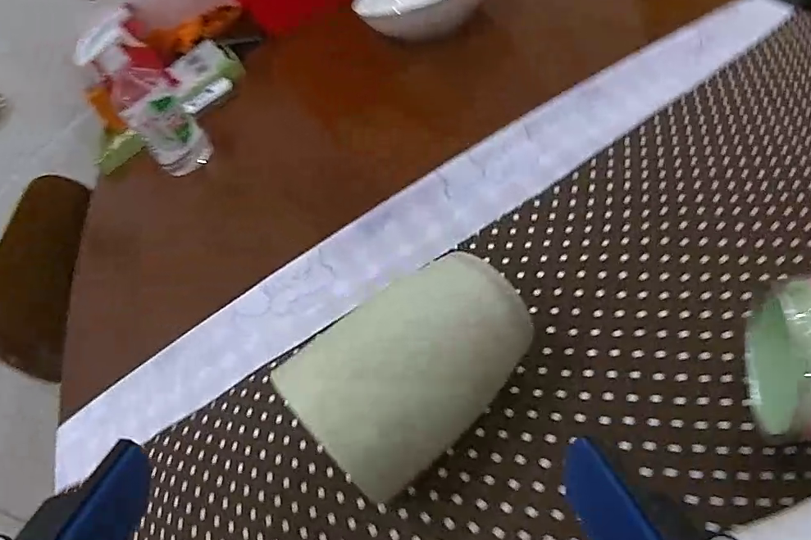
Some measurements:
Question: Suppose a haze effect is added that grows stronger toward the bottom of the picture; which of the pale green cup or the white strip looks hazier?
Answer: the pale green cup

Question: If the camera may only move in a straight line, which of the pale green cup or the white strip is the longer trip to bump?
Answer: the white strip

Question: With view-space z negative in front of the camera, would the pale green cup or the white strip have a z of greater magnitude? Answer the white strip or the pale green cup.
Answer: the white strip

Question: Reading the image from its top edge downward, does the white strip come before the pale green cup?
Answer: yes

